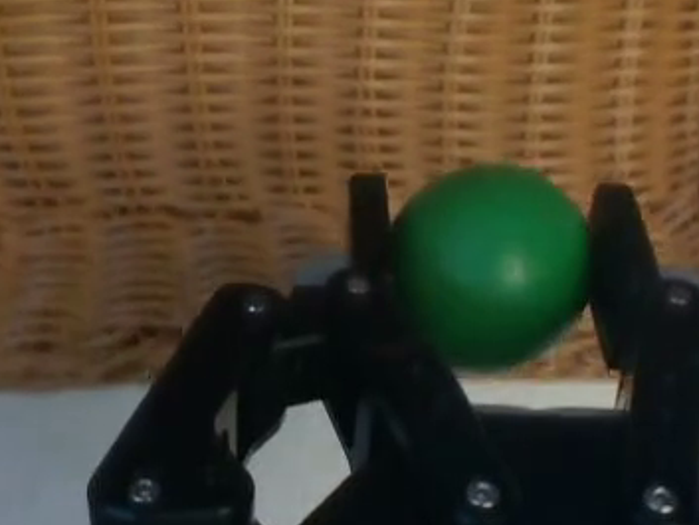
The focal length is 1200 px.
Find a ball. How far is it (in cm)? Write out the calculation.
Position in the image: (492, 268)
Edges: (490, 165), (490, 371)
Span in the image = 371 - 165 = 206 px
True span ≈ 3.6 cm
Distance = focal length * true span / span in the image = 1200 * 3.6 / 206 = 21.0 cm
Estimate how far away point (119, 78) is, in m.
0.353
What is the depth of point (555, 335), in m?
0.208
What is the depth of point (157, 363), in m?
0.333
